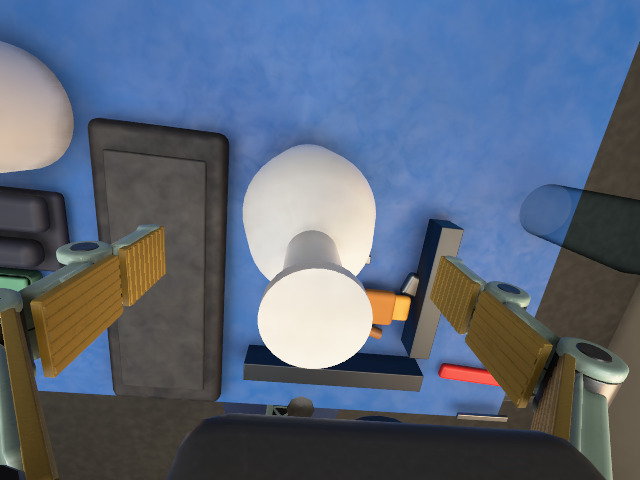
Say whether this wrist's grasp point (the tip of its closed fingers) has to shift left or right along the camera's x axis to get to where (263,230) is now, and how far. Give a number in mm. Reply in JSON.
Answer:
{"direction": "left", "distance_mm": 36}

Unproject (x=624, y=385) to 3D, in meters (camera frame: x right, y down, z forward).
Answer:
(1.467, 0.701, 1.503)

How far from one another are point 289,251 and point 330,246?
2.8 centimetres

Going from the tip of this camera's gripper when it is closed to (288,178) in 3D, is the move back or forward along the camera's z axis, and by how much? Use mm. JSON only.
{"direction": "forward", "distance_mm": 57}

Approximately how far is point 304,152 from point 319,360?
21.7 cm

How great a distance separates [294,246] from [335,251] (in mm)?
28

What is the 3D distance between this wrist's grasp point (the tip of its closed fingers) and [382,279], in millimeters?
445

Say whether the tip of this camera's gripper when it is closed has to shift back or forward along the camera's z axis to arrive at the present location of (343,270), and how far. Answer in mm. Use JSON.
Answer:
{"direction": "back", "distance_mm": 55}

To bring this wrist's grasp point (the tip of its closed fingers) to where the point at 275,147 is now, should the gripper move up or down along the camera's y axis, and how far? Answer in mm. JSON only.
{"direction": "up", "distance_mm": 175}

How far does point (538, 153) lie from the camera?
1.835ft

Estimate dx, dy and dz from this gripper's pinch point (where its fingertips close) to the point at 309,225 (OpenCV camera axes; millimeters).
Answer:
(2, -26, 29)

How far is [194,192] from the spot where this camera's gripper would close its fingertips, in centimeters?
37.6

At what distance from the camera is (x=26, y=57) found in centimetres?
45.5

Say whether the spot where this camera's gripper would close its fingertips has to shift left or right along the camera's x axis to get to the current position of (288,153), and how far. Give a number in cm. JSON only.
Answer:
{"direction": "left", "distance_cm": 2.3}

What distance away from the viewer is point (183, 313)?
57.9 centimetres

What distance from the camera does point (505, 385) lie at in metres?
0.137

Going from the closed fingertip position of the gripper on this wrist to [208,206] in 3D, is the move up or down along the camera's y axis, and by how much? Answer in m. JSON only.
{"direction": "up", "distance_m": 0.072}

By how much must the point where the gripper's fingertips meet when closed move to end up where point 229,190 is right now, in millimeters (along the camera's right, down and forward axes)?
(-151, -104, 351)

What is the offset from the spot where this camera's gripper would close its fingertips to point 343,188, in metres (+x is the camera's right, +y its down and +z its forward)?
(0.029, -0.058, 0.056)

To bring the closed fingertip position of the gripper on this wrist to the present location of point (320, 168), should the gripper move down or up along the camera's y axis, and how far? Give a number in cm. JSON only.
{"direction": "up", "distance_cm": 7.9}
